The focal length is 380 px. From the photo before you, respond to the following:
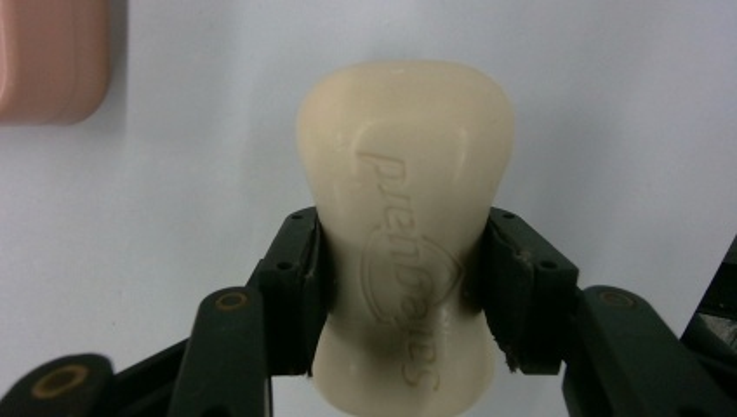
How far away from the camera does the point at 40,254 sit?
14.8cm

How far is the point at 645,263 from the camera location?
0.15m

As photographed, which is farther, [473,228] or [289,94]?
[289,94]

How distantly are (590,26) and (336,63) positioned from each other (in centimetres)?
8.4

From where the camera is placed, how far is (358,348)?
0.269 feet

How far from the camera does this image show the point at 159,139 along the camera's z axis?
0.13 metres

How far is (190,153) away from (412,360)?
106 millimetres

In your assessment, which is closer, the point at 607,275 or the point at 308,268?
the point at 308,268

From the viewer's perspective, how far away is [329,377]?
86 millimetres

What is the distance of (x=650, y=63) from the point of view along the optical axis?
12.5 centimetres

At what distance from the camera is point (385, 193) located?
0.07m

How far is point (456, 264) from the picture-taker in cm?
8.0

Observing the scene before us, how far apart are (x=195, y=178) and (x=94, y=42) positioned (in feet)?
0.17

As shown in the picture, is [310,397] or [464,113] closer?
[464,113]

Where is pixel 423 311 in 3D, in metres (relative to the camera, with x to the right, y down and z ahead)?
(0.011, 0.022, 0.079)

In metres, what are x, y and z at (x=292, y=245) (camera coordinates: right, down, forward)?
(-0.016, 0.008, 0.078)

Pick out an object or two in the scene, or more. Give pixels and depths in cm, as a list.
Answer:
- pink dish [47, 59]: 10.7 cm

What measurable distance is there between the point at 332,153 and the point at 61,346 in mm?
166
